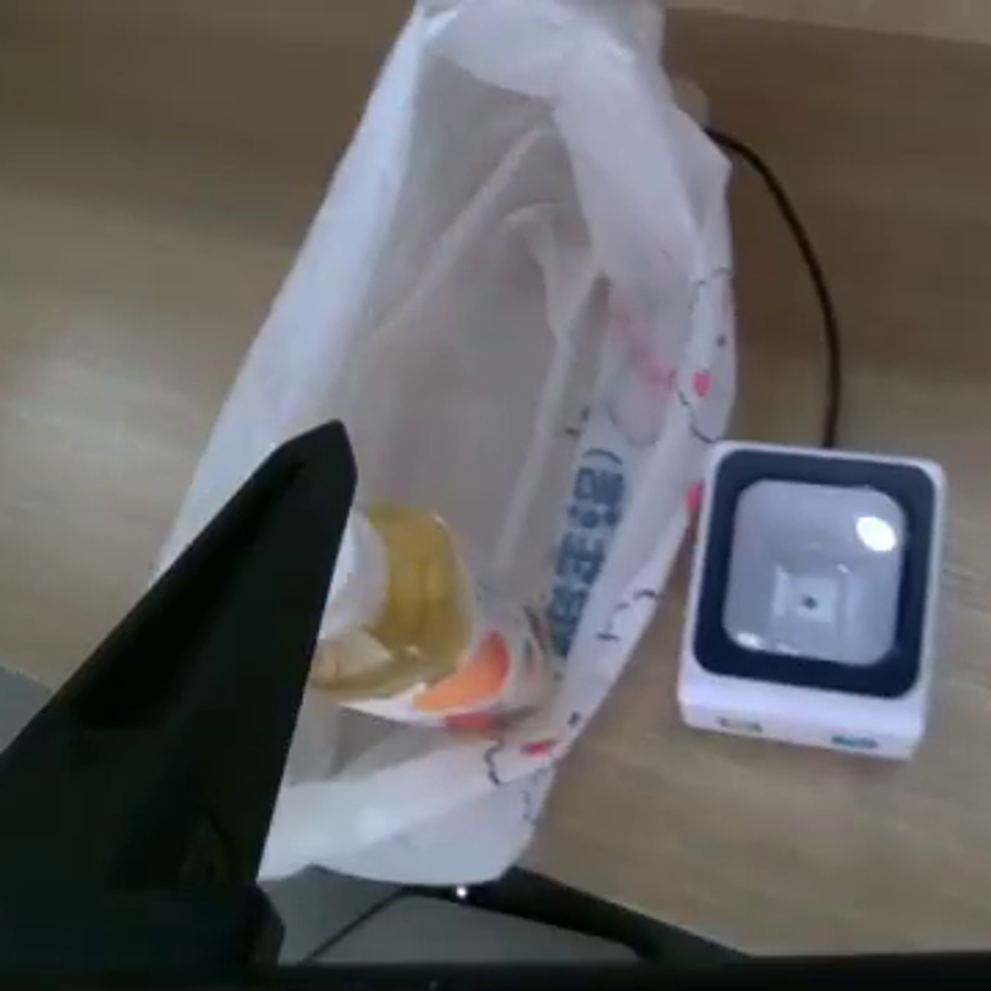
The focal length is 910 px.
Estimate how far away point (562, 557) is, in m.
0.419
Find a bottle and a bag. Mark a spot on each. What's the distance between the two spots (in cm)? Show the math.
Bottle: at (428, 651), depth ≈ 28.1 cm
Bag: at (502, 317), depth ≈ 46.9 cm
Gap across the image ≈ 14.0 cm
Depth gap = 46.9 - 28.1 = 18.8 cm
Total distance = √(gap across the image² + depth gap²) = √(14.0² + 18.8²) = 23.4 cm
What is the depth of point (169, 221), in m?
0.550
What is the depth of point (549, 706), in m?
0.359
